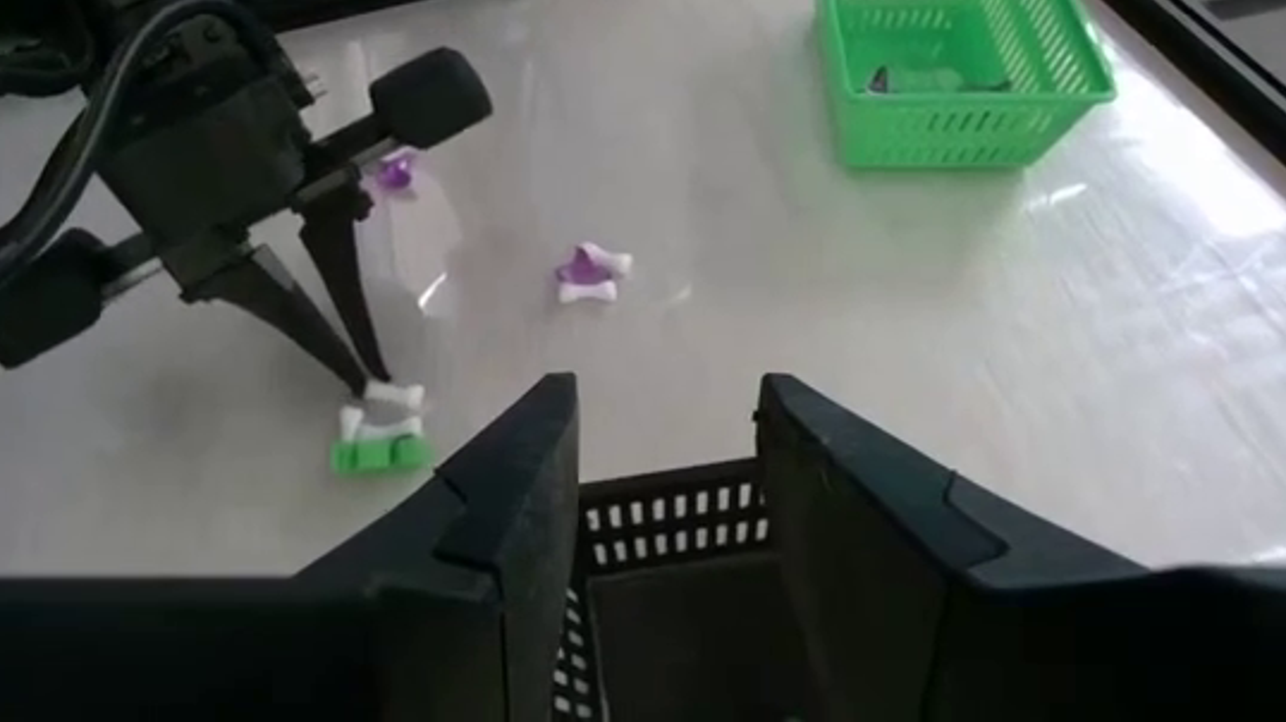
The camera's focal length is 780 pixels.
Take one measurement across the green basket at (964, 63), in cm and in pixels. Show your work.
Actual size ≈ 11.4 cm
Edge pixels: (821, 35), (1088, 29)
Size in pixels = √((1088 - 821)² + (35 - 29)²) = 267 px
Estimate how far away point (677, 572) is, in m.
0.267
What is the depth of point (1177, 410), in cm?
29.5
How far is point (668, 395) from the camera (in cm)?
30.9
